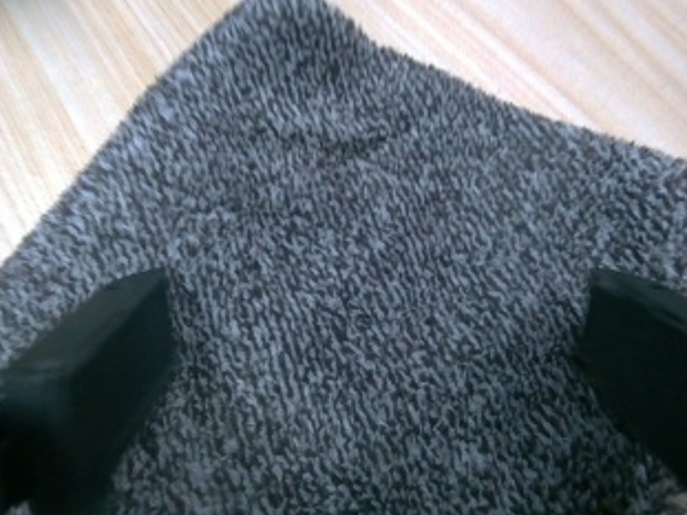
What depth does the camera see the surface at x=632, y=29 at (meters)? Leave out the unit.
0.144
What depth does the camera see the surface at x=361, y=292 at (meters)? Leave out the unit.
0.093
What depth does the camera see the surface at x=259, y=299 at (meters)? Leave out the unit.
0.092
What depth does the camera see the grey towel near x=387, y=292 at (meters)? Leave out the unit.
0.093
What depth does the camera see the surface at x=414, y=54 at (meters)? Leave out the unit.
0.139
